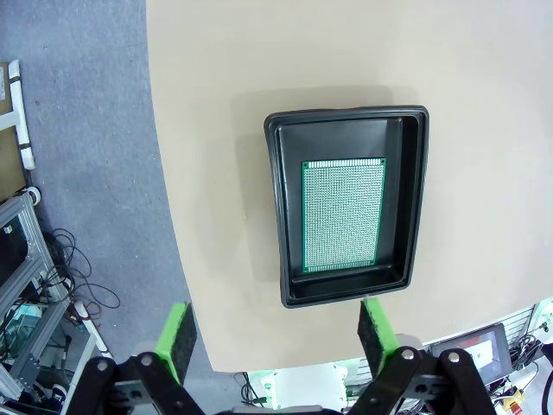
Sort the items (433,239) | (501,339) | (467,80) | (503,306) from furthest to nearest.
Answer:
1. (501,339)
2. (503,306)
3. (433,239)
4. (467,80)

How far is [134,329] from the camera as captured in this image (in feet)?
4.887

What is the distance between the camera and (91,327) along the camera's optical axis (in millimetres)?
1444

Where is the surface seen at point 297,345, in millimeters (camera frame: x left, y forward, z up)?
(-28, 379, -173)

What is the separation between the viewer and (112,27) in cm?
86.1

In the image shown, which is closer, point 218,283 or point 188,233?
point 188,233

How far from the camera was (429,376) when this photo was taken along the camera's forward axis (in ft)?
0.276

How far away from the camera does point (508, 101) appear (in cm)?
25.9

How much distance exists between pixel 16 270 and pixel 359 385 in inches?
50.99

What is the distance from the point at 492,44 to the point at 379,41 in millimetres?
137

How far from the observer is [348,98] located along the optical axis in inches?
9.93

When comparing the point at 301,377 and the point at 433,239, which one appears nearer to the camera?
the point at 433,239

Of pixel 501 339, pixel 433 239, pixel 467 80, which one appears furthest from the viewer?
pixel 501 339

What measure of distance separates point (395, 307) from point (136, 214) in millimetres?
1111

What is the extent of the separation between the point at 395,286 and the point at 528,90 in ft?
0.921

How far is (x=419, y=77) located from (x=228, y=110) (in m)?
0.176

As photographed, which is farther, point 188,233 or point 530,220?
point 530,220

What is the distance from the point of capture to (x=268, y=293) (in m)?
0.335

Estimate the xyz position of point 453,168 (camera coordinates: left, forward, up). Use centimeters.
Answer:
(-18.6, 28.9, 4.6)

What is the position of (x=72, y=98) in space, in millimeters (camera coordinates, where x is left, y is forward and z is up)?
(781, 955, 436)

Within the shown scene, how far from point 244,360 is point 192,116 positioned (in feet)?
1.024

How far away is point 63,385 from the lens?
1.366m

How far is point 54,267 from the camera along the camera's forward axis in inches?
44.95
